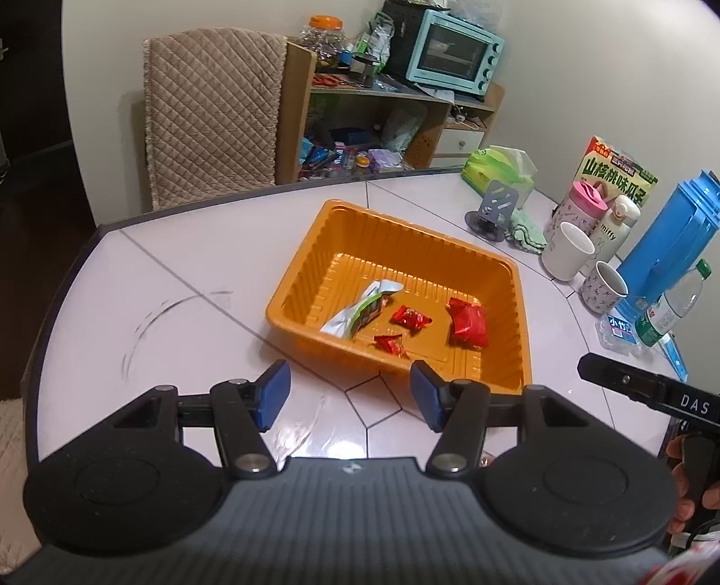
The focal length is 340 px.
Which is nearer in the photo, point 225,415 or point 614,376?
point 225,415

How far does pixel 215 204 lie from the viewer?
48.0 cm

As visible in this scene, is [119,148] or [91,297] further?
[119,148]

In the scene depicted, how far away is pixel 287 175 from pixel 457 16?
965mm

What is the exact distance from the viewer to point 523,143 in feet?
3.894

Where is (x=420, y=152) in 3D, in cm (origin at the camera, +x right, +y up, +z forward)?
(28.2, 54.2, 128.8)

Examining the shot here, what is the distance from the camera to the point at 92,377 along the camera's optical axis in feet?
0.866

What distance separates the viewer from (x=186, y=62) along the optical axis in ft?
2.319

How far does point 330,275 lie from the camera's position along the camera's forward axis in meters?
0.428

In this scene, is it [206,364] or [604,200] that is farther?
[604,200]

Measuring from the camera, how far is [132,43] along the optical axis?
699 mm

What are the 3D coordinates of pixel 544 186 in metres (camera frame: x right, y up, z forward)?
(0.798, 0.402, 1.179)

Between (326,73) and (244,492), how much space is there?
1.143m

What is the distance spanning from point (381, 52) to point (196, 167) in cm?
78.1

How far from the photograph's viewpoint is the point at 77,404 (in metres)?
0.239

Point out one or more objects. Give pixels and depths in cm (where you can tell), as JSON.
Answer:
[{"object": "patterned cup", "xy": [603, 288], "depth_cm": 46.4}, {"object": "white mug", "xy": [568, 252], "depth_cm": 49.5}, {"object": "larger red packet", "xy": [470, 323], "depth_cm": 38.4}, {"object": "silver-green packet", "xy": [360, 311], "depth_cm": 35.7}, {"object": "water bottle", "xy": [675, 306]}, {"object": "blue jug", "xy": [671, 239]}]

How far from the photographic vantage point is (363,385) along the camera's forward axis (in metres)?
0.338

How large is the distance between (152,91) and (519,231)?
0.989m
